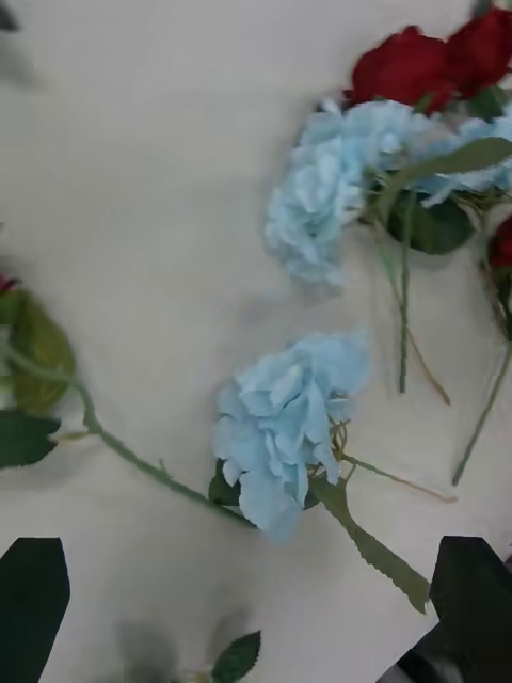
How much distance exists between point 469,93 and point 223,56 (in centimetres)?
26.7

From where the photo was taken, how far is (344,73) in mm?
398

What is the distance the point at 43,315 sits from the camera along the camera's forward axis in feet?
0.858

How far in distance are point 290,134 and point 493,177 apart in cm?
19.7

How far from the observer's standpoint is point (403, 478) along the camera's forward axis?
41.4 cm

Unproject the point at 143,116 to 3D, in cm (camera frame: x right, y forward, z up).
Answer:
(-8.2, 30.8, 16.7)

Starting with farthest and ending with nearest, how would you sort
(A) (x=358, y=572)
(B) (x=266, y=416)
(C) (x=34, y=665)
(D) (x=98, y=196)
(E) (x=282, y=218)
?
(A) (x=358, y=572)
(E) (x=282, y=218)
(D) (x=98, y=196)
(B) (x=266, y=416)
(C) (x=34, y=665)

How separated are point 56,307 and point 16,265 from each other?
0.117 ft

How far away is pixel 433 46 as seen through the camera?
334 millimetres

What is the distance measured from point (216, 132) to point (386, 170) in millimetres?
138

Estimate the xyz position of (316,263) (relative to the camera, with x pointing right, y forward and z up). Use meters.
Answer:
(0.049, 0.329, 0.062)

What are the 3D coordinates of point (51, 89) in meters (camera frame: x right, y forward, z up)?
(-0.137, 0.280, 0.172)

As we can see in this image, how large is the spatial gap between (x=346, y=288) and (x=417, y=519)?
0.245 m

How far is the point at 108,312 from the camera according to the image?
29.2 centimetres

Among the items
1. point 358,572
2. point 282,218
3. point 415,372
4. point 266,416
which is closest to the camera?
point 266,416

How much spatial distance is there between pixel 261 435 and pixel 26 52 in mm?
296

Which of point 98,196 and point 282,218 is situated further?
point 282,218

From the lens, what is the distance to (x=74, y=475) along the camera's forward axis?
278 millimetres

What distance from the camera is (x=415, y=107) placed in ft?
1.141

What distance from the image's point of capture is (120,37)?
0.302 metres

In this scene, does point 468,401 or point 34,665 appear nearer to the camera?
point 34,665

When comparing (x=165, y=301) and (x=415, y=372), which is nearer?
(x=165, y=301)

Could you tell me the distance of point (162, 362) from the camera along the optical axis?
0.308 metres
